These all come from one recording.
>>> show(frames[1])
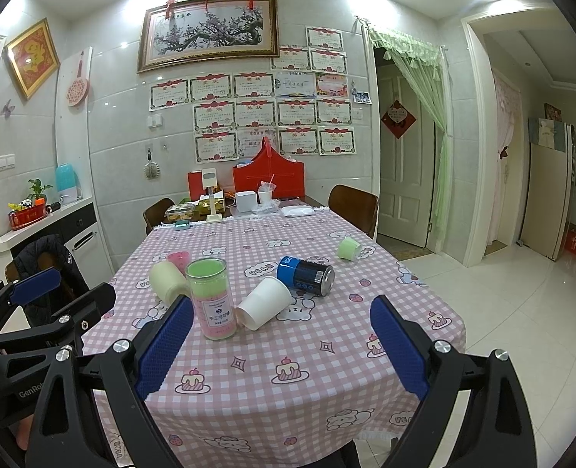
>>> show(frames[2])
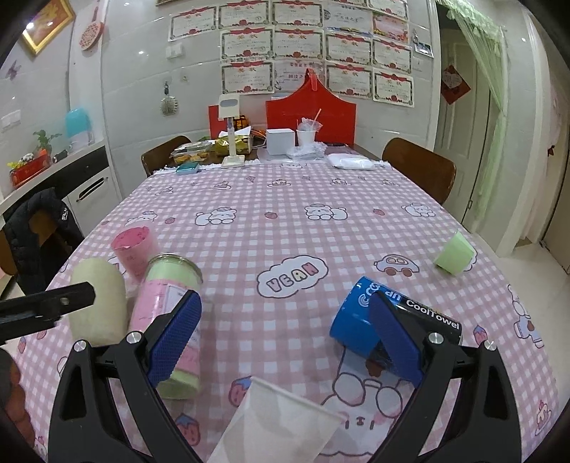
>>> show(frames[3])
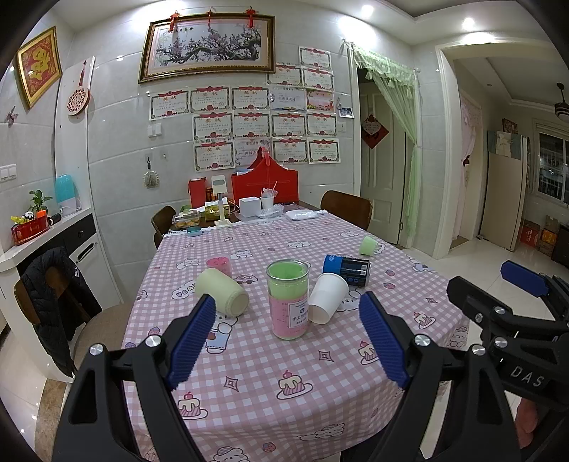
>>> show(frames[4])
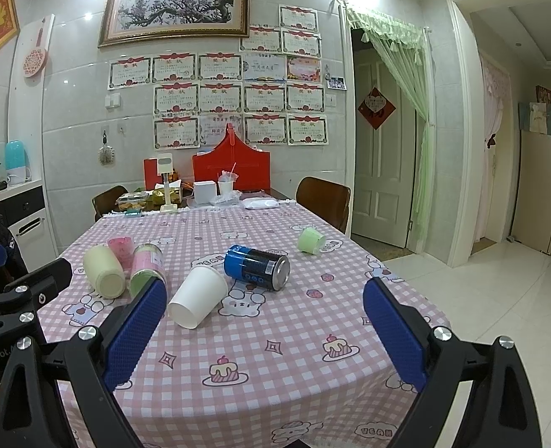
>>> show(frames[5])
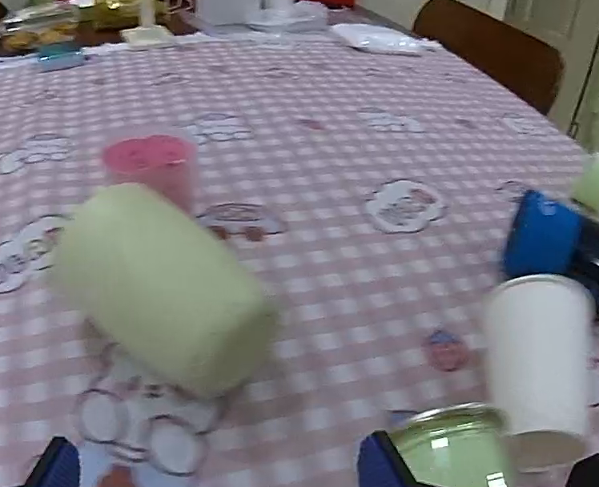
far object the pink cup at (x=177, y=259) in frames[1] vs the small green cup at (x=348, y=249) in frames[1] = the small green cup
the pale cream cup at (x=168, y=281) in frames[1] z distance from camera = 16.9 inches
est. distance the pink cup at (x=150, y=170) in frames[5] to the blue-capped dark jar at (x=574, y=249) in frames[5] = 11.2 inches
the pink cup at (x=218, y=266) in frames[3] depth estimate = 19.6 inches
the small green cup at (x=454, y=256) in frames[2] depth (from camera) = 9.2 inches
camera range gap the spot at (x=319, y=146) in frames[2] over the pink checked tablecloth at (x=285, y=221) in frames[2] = 11.8 inches
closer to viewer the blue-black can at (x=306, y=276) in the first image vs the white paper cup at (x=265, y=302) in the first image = the white paper cup
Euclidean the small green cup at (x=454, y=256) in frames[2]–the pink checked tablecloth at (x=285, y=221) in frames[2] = 11.0 inches
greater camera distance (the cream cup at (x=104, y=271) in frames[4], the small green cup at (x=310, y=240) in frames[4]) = the small green cup
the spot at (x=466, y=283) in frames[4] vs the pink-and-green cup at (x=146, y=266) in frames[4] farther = the spot at (x=466, y=283) in frames[4]
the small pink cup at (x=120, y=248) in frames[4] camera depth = 19.2 inches
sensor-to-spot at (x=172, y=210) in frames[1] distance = 41.4 inches
